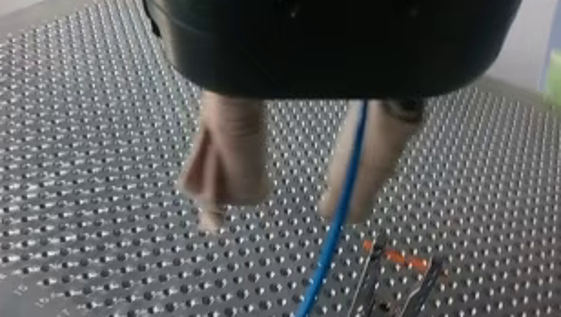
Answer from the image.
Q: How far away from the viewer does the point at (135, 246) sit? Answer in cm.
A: Approximately 45.9 centimetres.
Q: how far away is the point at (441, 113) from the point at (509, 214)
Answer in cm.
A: It comes to 19.2 centimetres.
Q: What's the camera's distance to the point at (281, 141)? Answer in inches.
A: 24.3 inches, roughly.
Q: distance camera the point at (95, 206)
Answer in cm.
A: Maybe 48.6 centimetres.
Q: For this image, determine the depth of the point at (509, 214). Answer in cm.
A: 58.0 centimetres, roughly.
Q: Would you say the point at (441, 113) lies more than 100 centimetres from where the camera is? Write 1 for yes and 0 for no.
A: 0
